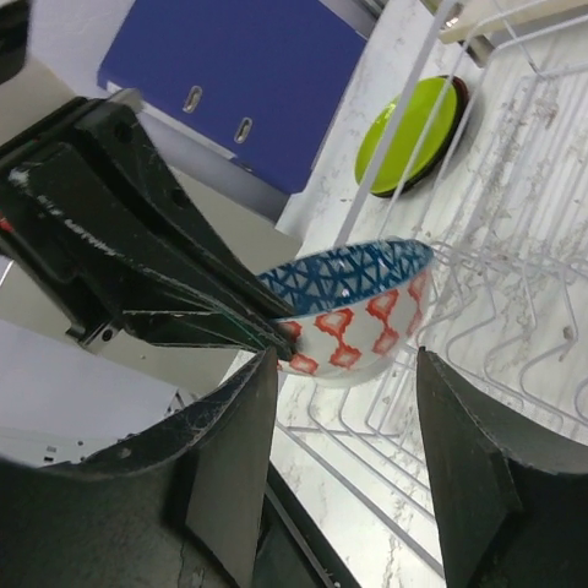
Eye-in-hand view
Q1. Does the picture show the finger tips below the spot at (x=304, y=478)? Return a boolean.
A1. False

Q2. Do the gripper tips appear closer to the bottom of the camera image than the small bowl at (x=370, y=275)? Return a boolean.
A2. True

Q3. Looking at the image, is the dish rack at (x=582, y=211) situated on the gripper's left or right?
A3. right

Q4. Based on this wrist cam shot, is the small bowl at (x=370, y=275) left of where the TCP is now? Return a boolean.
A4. False

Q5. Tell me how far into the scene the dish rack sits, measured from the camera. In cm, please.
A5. 36.7

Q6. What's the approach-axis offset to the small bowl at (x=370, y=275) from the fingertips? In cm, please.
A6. 12.8

